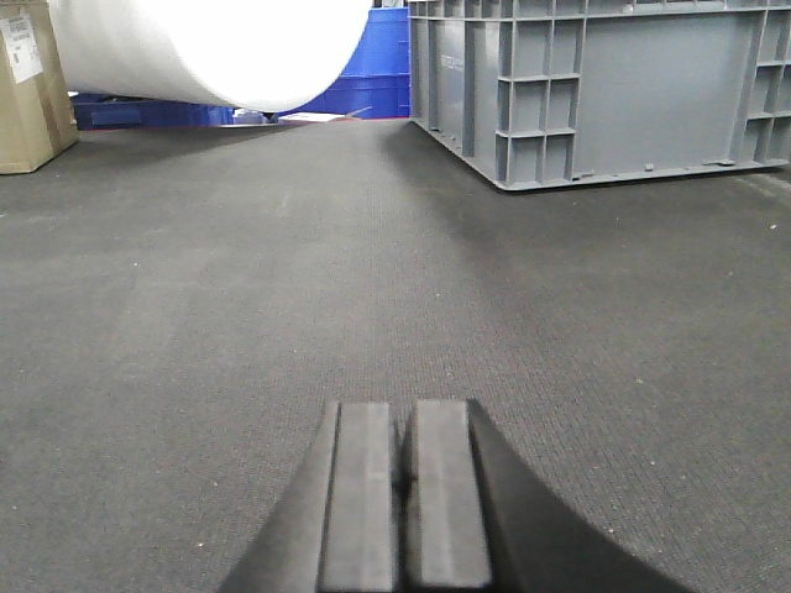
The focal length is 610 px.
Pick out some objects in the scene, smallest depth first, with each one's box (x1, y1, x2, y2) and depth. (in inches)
1. gray plastic crate: [409, 0, 791, 190], 28.2 in
2. cardboard box: [0, 0, 78, 174], 38.0 in
3. white cylindrical roll: [49, 0, 371, 112], 43.6 in
4. blue plastic crate: [73, 95, 234, 131], 51.3 in
5. blue plastic crate: [342, 7, 410, 77], 57.1 in
6. blue plastic crate: [297, 74, 410, 119], 58.9 in

